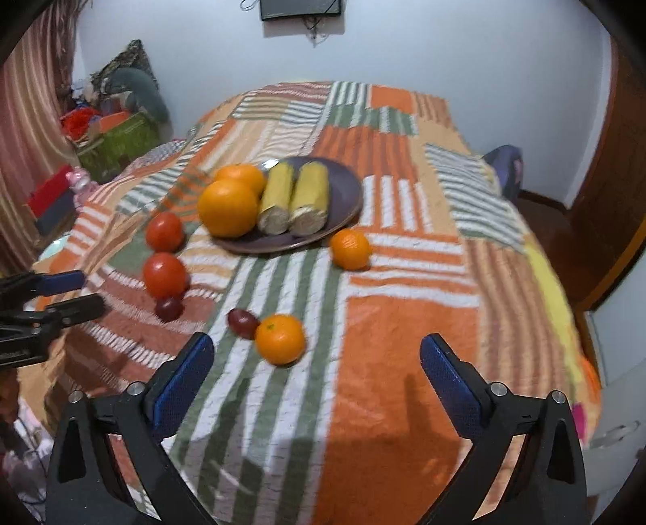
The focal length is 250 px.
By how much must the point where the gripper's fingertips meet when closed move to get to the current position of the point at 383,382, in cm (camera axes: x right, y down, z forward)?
(4.2, 3.7, 1.5)

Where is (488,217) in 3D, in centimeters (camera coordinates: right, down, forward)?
(22.7, -6.7, 26.7)

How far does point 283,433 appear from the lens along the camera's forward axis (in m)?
0.118

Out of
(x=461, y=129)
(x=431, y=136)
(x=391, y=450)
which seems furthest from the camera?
(x=461, y=129)

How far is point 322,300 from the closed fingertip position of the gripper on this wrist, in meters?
0.063

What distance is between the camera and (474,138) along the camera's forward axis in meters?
1.126

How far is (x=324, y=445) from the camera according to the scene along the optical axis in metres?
0.114

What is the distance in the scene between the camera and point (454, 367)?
0.075 m

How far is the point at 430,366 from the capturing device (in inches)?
3.63

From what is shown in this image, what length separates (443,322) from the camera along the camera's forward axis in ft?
0.561

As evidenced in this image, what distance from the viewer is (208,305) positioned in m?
0.199

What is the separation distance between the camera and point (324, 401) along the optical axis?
13.6 cm

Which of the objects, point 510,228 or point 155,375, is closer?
point 155,375

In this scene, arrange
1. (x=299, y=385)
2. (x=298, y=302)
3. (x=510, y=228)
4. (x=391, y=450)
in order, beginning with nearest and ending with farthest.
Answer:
(x=391, y=450) → (x=299, y=385) → (x=298, y=302) → (x=510, y=228)

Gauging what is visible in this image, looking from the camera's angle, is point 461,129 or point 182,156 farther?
point 461,129

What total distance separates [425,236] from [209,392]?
9.44 inches

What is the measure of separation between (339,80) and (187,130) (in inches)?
39.87

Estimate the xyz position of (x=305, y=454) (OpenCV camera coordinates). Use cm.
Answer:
(-0.6, 10.3, 10.9)

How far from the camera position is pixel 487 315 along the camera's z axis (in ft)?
0.558

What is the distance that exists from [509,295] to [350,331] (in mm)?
162

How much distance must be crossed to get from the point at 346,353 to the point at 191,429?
0.377ft

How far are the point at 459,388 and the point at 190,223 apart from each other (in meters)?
0.325

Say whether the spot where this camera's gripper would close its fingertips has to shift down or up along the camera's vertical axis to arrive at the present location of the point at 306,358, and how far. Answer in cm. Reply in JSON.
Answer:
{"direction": "down", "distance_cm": 2.4}

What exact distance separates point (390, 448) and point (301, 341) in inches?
3.54

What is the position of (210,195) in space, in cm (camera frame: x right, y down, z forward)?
(-10.1, -7.0, 21.9)

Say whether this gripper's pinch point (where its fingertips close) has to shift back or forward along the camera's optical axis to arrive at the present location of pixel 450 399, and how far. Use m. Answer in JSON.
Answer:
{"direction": "back", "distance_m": 0.057}

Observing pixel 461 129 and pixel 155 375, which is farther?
pixel 461 129
